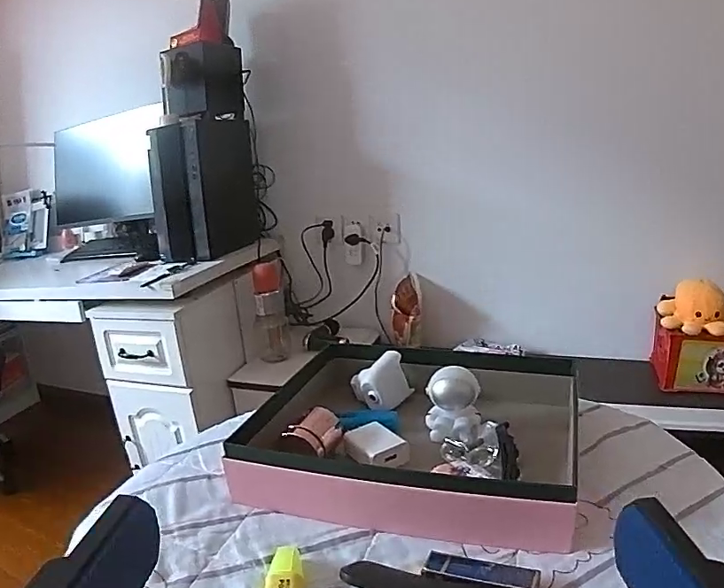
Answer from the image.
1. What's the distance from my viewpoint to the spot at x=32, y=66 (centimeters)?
180.1 centimeters
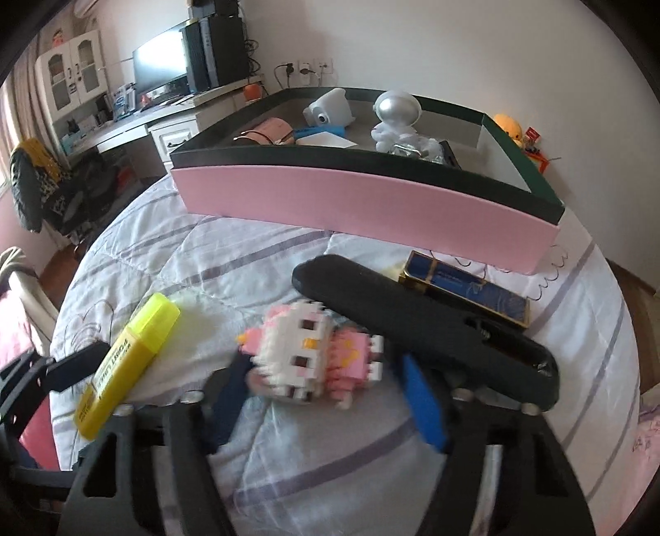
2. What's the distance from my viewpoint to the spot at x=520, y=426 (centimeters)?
5.5 centimeters
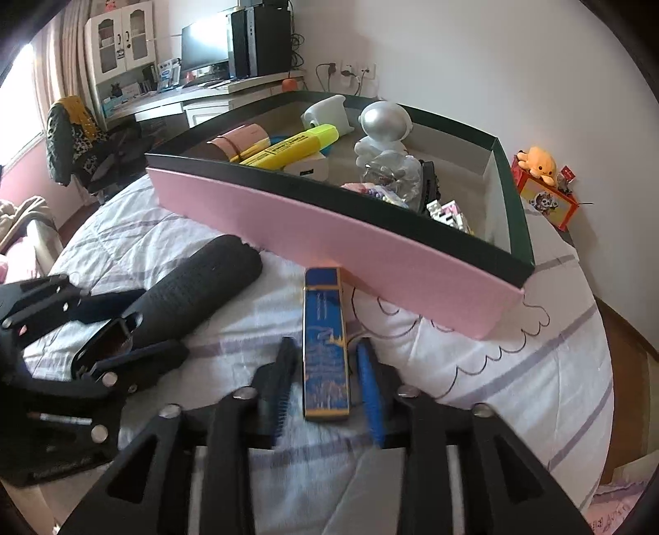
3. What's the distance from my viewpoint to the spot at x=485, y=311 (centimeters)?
10.5 centimeters
